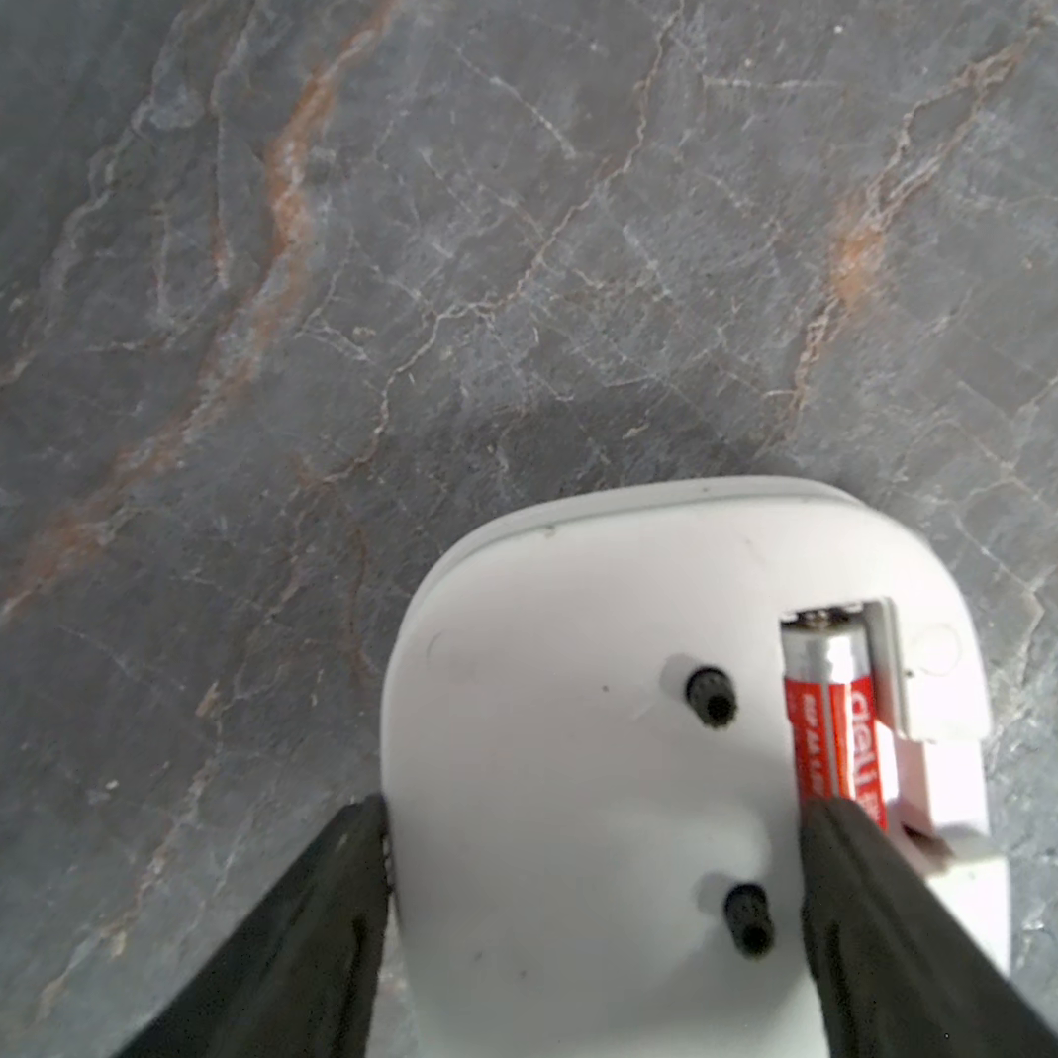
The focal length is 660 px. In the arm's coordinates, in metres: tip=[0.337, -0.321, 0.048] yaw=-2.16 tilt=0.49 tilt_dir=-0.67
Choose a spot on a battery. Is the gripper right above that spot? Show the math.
Battery: at (823, 637)
Spot straight below the gripper: (584, 845)
Offset right in the picture ≈ 0.033 m
Offset up in the picture ≈ 0.028 m
Picture right, in the arm's axes = (cos(yaw), sin(yaw)) = (cos(-2.16), sin(-2.16)) = (-0.556, -0.831)
Picture up, in the arm's axes = (-sin(yaw), cos(yaw)) = (0.831, -0.556)
Move = offset right · picture right + offset up · picture up = 0.033 · (-0.556, -0.831) + 0.028 · (0.831, -0.556) = (0.005, -0.043) m
Target = tip + move = (0.337, -0.321) + (0.005, -0.043) = (0.342, -0.364) m
Distance to move = √(0.005² + (-0.043)²) = 0.043 m
Lined up (within 0.02 m)? 0.043 ≥ 0.02, so no
